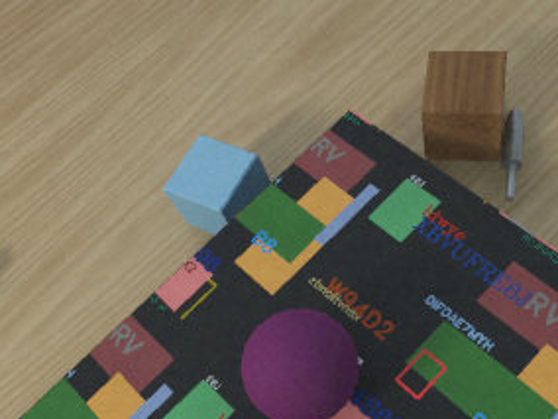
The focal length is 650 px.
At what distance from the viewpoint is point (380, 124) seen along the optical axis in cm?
32.4

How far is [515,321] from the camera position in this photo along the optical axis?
8.89 inches

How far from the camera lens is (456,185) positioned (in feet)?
0.86

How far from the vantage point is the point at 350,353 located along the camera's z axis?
0.680ft

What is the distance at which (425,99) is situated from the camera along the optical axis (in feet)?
0.93
